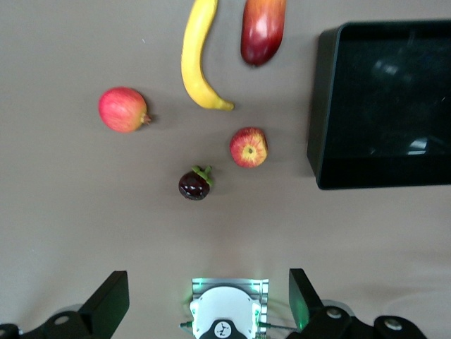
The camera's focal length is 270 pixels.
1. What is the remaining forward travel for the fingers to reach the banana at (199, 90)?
~312 mm
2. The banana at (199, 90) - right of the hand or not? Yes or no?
No
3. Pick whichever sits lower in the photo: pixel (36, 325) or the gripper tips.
Pixel (36, 325)
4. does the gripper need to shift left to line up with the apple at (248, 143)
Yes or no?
No
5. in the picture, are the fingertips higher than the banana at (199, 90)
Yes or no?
No
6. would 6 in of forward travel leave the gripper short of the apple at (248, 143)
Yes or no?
Yes
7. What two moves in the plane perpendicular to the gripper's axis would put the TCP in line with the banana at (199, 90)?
Left: 37 mm / up: 174 mm
